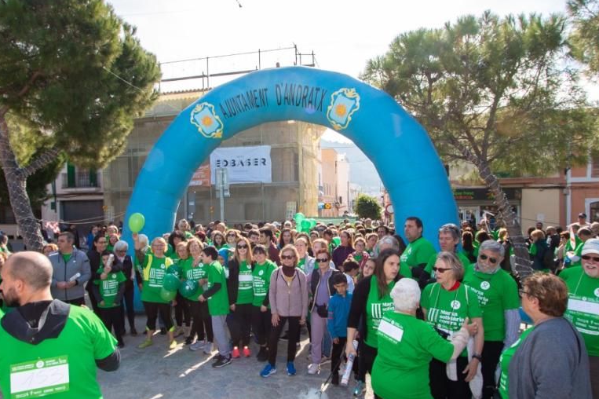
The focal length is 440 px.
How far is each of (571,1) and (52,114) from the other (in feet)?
29.3

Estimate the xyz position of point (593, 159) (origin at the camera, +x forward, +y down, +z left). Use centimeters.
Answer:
(888, -76, -570)

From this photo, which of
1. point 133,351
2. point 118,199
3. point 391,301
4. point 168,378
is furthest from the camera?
point 118,199

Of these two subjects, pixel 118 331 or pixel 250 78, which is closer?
pixel 118 331

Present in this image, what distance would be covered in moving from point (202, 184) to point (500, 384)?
68.0ft

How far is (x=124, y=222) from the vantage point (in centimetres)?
838

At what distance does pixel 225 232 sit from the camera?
27.9 feet

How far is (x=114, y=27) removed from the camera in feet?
29.5

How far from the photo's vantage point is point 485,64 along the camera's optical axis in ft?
27.0

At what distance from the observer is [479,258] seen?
12.3ft

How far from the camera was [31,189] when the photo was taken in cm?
2009

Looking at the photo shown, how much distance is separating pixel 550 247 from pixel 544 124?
91.7 inches

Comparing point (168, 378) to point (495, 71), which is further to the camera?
point (495, 71)

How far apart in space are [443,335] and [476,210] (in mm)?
20456

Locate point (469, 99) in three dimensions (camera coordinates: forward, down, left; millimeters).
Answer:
(8485, -1870, -3165)

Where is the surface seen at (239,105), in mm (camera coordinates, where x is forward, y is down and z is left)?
(8144, -1740, 1135)

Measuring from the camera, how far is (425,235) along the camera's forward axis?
673cm

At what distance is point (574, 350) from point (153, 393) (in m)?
3.98

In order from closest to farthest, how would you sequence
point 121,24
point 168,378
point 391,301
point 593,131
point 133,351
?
point 391,301
point 168,378
point 133,351
point 593,131
point 121,24

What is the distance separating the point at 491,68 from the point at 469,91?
510 millimetres

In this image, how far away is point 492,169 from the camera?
32.1 ft

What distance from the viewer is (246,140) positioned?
22.3m
